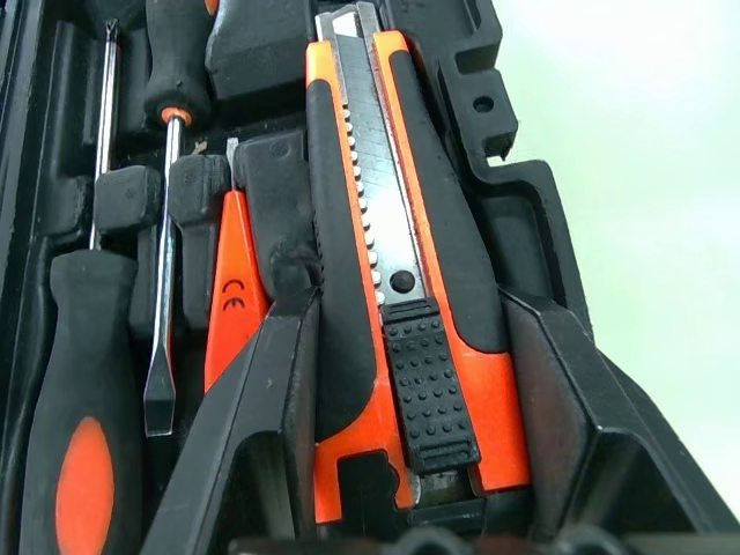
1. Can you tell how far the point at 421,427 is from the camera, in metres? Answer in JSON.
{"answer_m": 0.087}
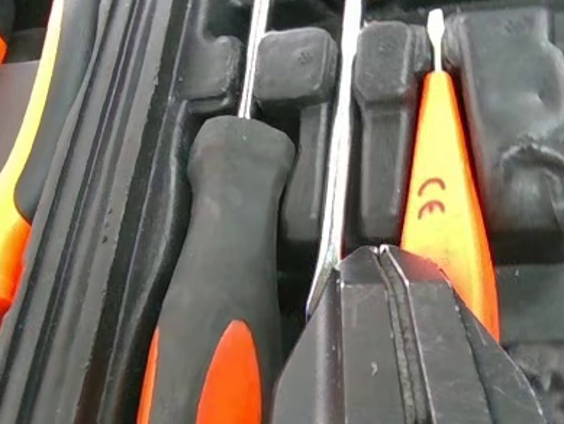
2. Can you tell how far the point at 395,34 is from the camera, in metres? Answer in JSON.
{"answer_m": 0.123}
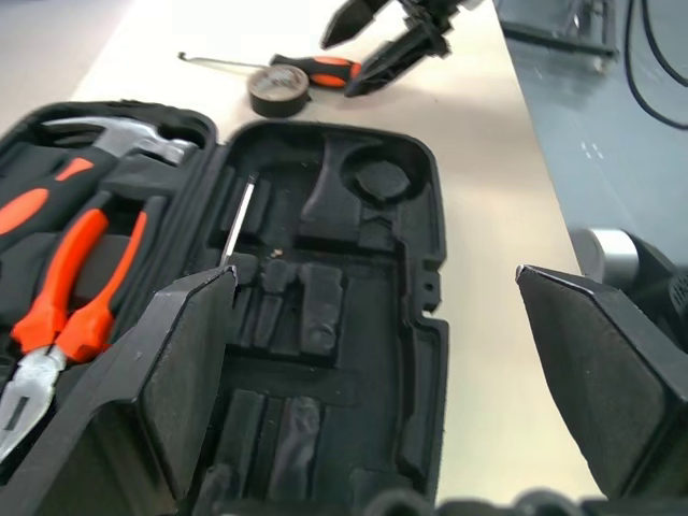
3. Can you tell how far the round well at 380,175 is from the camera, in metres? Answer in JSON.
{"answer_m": 0.279}
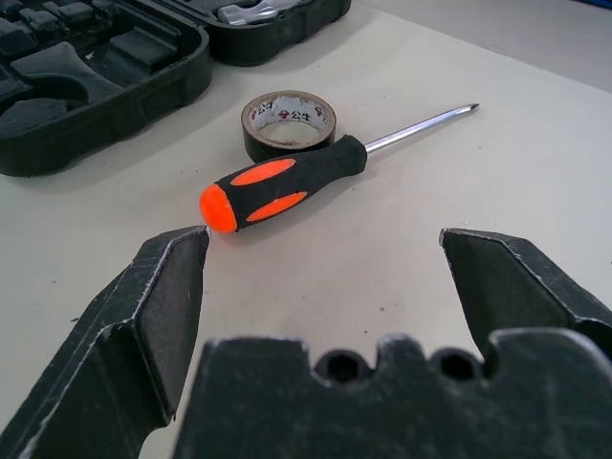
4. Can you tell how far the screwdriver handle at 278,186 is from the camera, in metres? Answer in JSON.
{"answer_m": 0.169}
